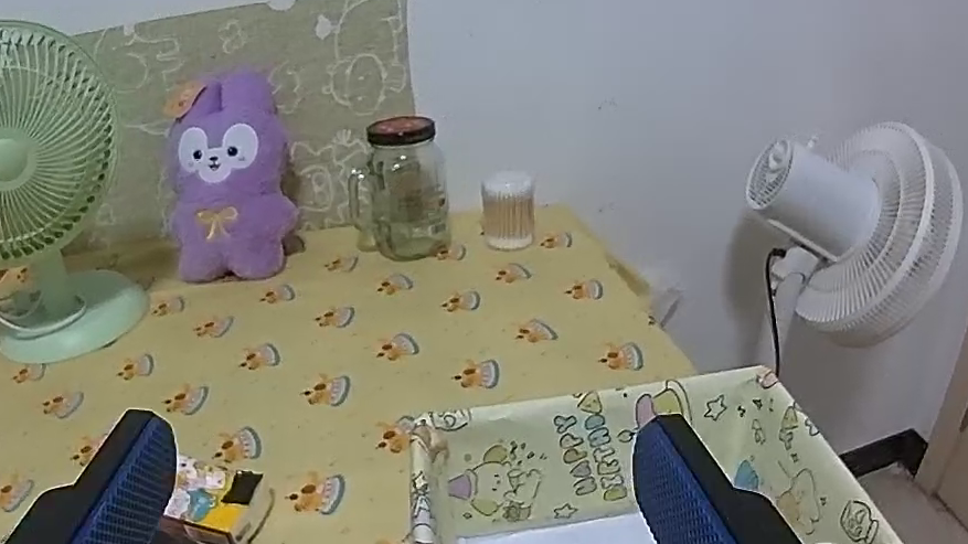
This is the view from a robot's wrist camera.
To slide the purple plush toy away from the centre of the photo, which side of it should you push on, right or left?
Right

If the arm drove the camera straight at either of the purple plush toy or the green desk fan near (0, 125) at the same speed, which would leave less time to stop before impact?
The green desk fan

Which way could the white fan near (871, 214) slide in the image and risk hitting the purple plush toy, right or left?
Left

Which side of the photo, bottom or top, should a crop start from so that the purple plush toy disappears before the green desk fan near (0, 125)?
Bottom

